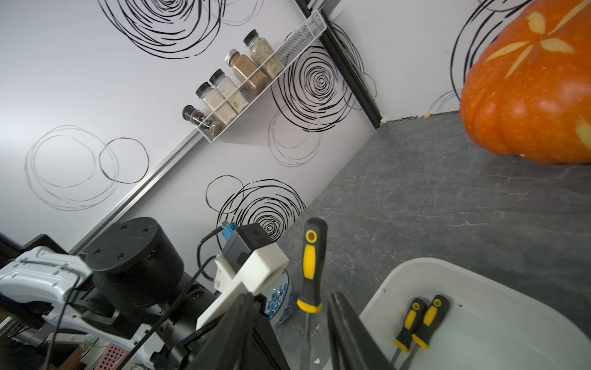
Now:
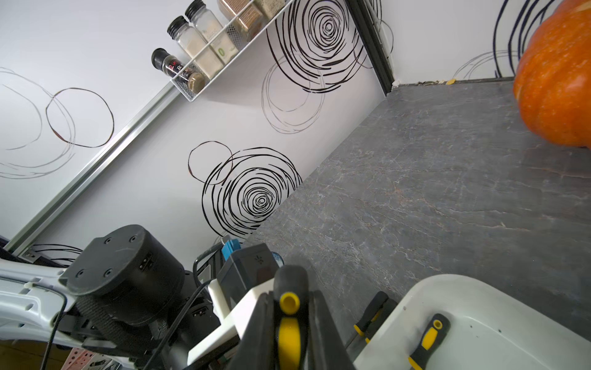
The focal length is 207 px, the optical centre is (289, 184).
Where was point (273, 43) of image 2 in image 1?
[276, 95]
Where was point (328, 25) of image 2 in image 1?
[320, 79]
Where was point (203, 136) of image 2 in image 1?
[220, 171]
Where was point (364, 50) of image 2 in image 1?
[353, 96]
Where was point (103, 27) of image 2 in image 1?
[149, 93]
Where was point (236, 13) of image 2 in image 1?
[247, 77]
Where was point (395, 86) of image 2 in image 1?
[383, 122]
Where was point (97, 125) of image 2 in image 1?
[135, 165]
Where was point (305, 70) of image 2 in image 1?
[303, 114]
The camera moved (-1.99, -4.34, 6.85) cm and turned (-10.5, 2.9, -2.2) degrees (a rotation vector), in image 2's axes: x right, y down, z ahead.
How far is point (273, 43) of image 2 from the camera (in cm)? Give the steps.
Match in image 1: (276, 95)
Lens distortion: small, but non-square pixels can throw off triangulation
Estimated depth ≈ 53.9 cm
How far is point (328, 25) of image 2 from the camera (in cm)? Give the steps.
Match in image 1: (320, 79)
Lens distortion: small, but non-square pixels can throw off triangulation
Estimated depth ≈ 57.3 cm
